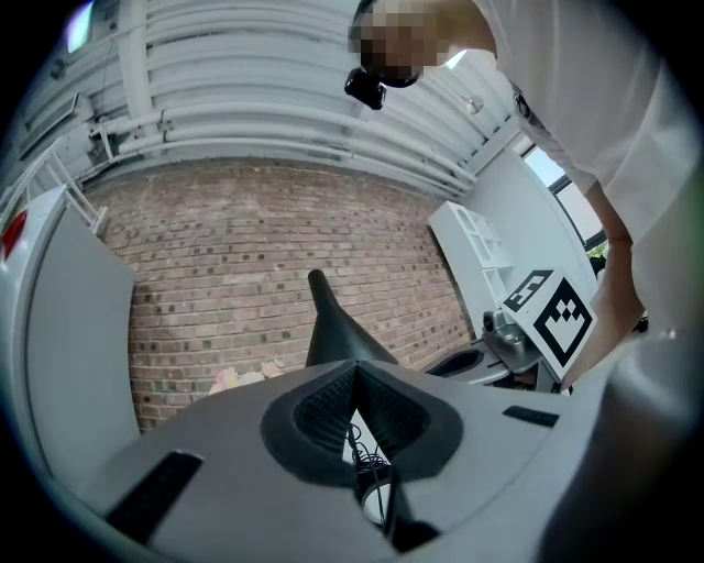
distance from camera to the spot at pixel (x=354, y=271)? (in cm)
Approximately 97.6 cm.
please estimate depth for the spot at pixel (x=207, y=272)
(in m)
0.652 m, roughly.
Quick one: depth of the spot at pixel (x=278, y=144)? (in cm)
It's about 98.7 cm away.
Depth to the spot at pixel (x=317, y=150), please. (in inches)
Looks like 44.9 in.
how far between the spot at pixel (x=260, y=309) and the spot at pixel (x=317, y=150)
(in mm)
Estimated: 1289 mm.
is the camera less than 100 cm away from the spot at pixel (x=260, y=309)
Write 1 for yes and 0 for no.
1
